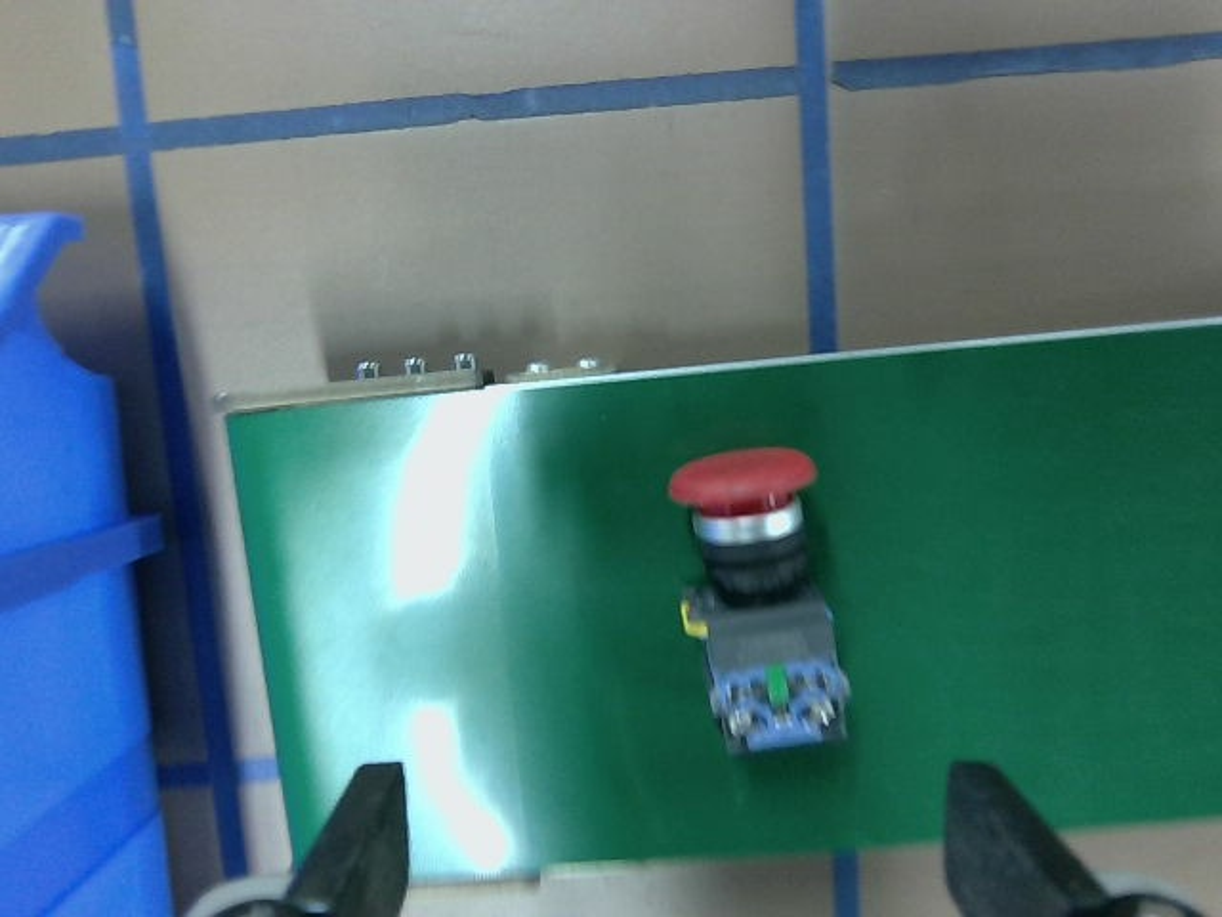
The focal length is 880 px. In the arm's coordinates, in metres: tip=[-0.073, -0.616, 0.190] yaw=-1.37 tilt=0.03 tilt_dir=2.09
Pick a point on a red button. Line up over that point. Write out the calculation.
Red button: pixel (739, 482)
Going straight down, the gripper lands at: (666, 614)
Offset right in the picture ~ 0.020 m
Offset up in the picture ~ 0.042 m
Picture right, in the arm's axes = (cos(yaw), sin(yaw)) = (cos(-1.37), sin(-1.37)) = (0.199, -0.980)
Picture up, in the arm's axes = (-sin(yaw), cos(yaw)) = (0.980, 0.199)
Move = offset right * picture right + offset up * picture up = 0.020 * (0.199, -0.980) + 0.042 * (0.980, 0.199) = (0.045, -0.011) m
Target = tip + move = (-0.073, -0.616) + (0.045, -0.011) = (-0.028, -0.627) m
Distance to move = sqrt(0.045**2 + (-0.011)**2) = 0.046 m
Already lined up (within 0.02 m)? 0.046 >= 0.02, so no
